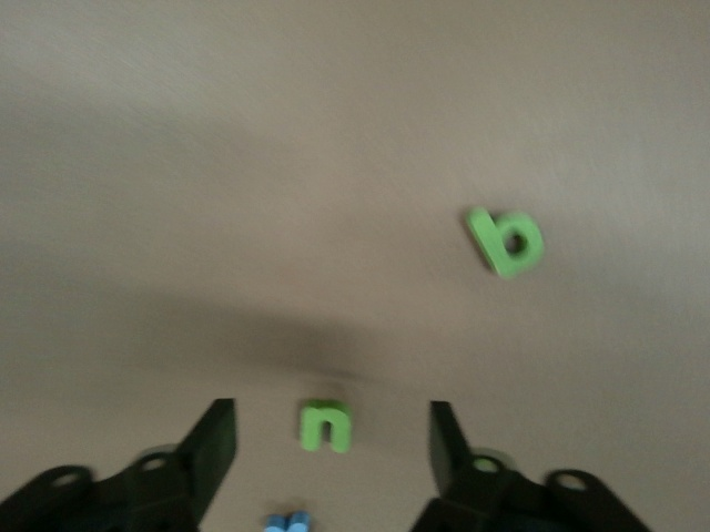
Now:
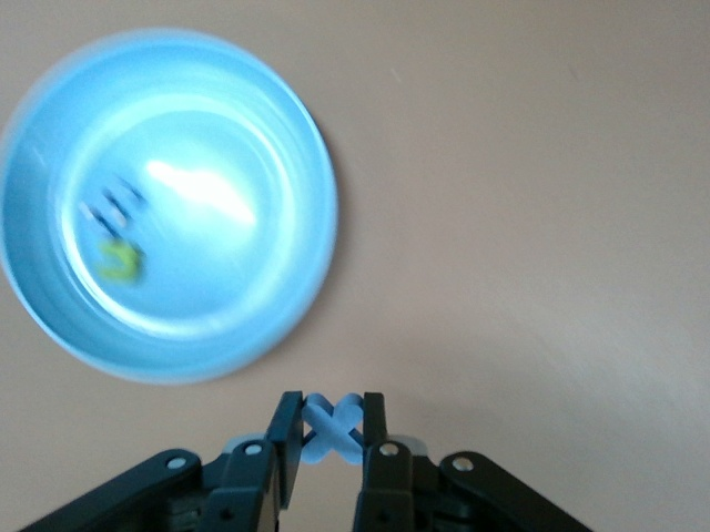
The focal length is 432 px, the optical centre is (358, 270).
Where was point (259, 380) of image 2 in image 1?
out of view
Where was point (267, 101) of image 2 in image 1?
out of view
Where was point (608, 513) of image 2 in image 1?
[355, 104]
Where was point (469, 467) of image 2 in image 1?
on the gripper
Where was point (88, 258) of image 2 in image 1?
out of view
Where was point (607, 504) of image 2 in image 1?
[351, 91]
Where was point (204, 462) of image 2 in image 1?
on the gripper
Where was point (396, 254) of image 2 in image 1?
out of view
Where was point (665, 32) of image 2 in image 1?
out of view
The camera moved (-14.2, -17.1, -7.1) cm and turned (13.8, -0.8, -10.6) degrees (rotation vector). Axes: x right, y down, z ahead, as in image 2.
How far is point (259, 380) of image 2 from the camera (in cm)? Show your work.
Same point in image 1: out of view, so can't triangulate
Depth ≈ 26.6 cm
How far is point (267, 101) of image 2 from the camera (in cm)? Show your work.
Same point in image 1: out of view, so can't triangulate
Depth ≈ 24.9 cm
